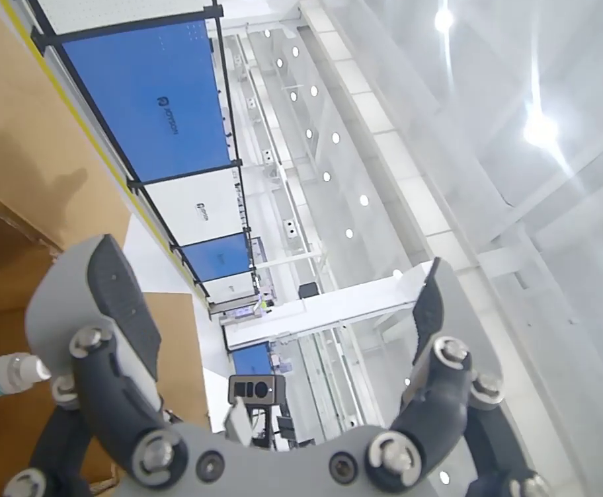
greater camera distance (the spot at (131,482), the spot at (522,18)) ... The spot at (522,18)
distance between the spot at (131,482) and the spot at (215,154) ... 10.4 feet
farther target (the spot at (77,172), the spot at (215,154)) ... The spot at (215,154)
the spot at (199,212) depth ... 12.1 feet
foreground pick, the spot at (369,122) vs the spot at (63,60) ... The spot at (63,60)
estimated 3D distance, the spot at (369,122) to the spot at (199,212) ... 12.0 feet
